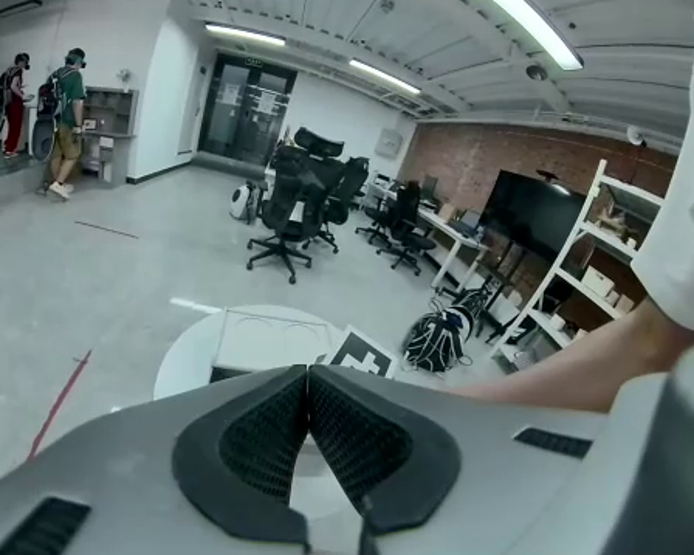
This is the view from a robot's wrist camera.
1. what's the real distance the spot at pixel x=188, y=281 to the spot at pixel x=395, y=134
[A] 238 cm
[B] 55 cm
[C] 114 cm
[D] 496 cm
D
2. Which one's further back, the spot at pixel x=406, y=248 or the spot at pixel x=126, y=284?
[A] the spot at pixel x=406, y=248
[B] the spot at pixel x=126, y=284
A
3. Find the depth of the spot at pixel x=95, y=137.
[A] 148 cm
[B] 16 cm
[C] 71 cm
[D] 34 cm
A
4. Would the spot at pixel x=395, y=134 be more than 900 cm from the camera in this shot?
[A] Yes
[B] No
B
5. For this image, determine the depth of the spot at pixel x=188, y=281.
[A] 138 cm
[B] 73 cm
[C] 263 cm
A
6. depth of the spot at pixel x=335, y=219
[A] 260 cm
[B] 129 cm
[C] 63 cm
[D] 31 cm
A
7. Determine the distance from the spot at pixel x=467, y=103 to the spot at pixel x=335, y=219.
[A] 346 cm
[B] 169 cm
A
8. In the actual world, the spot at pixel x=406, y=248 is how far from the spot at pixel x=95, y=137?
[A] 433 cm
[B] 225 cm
A
